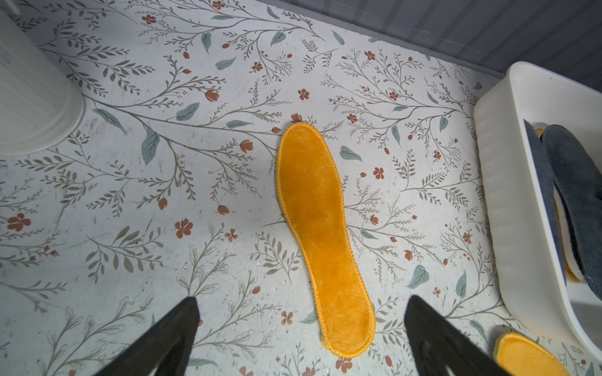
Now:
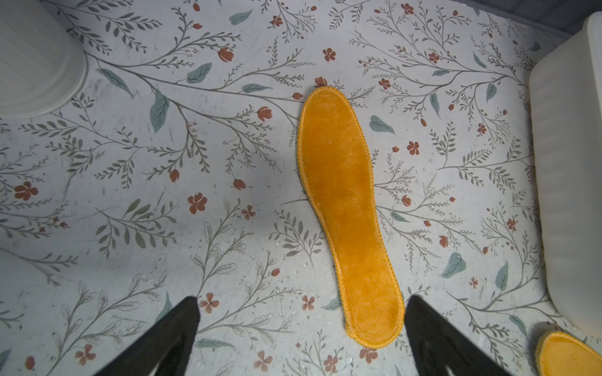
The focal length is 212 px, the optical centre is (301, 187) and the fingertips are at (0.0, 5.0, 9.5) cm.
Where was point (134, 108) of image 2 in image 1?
[126, 143]
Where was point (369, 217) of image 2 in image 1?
[341, 235]
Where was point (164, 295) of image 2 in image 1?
[150, 317]
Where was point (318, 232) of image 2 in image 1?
[295, 251]
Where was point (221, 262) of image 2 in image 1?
[205, 282]
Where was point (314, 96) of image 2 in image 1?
[290, 130]
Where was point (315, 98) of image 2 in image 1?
[291, 132]
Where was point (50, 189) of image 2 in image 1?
[43, 219]
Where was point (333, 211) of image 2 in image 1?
[308, 231]
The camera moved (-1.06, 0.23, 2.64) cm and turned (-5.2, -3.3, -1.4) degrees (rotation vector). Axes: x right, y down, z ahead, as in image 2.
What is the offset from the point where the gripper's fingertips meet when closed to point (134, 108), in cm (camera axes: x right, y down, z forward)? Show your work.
Same point in image 1: (126, 143)
Lens distortion: small, but non-square pixels can throw off triangulation
Depth ≈ 19.7 cm
Right of the camera ≈ -15.6 cm
Down from the camera ≈ -6.9 cm
Offset = (right, down, depth) - fingertips = (-15.6, -6.9, 19.7) - (0.0, 5.0, 9.5) = (-15.6, -11.9, 10.2) cm
Between the fingers? no
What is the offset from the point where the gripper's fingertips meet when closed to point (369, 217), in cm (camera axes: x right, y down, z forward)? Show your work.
Same point in image 1: (341, 235)
Lens distortion: small
Without the rotation = (341, 235) rotated by (5.2, 3.3, 1.4) degrees = (352, 217)
Parallax in x = 352 - 369 = -17 px
Pixels from centre = 352 - 301 = 51 px
Depth = (focal length × move right - pixels from centre × move ahead) / parallax = (212 × (-1.06) - 51 × 2.64) / (-17) = (-224.72 - 134.64) / (-17) = -359.36 / (-17) = 21.1 cm
Right of the camera ≈ 6.9 cm
Down from the camera ≈ 2.8 cm
Offset = (right, down, depth) - fingertips = (6.9, 2.8, 21.1) - (0.0, 5.0, 9.5) = (6.9, -2.2, 11.6) cm
Between the fingers? no
